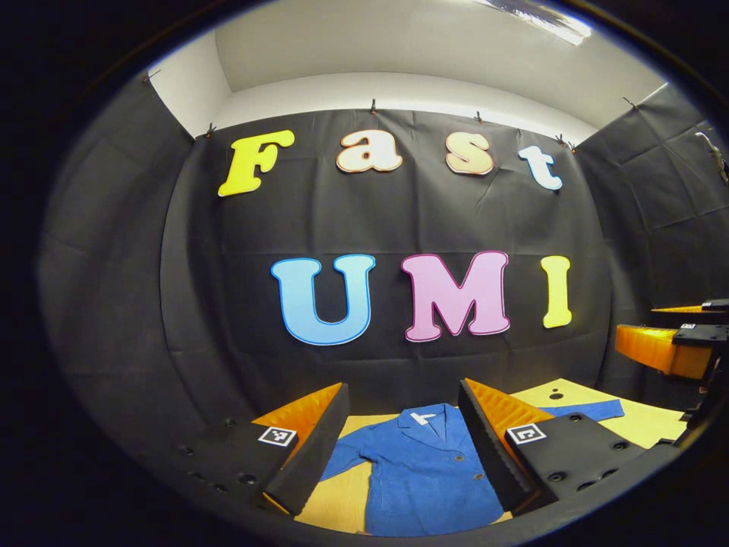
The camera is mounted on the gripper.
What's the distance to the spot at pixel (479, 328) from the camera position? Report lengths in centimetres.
around 80 centimeters
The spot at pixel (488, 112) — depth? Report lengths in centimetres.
around 86 centimeters
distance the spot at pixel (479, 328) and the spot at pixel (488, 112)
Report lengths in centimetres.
around 121 centimeters
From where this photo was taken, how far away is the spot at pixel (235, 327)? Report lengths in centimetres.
around 89 centimeters
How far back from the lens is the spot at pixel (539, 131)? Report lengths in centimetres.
around 84 centimeters
